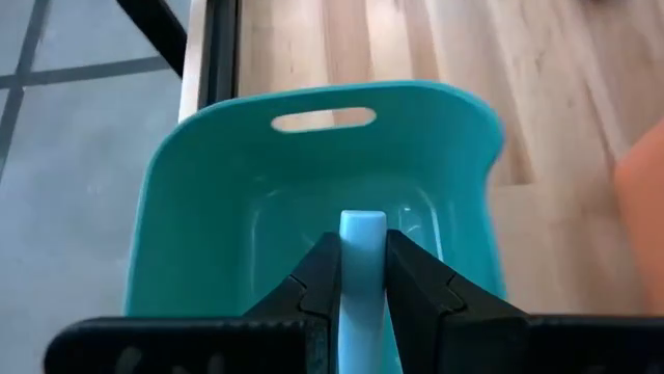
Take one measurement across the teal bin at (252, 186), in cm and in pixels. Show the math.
True size ≈ 14.1 cm
Edge pixels: (138, 211), (485, 186)
Size in pixels = √((485 − 138)² + (211 − 186)²) = 348 px
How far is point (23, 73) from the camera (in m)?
1.405
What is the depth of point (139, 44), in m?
1.373
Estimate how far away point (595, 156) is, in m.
0.193
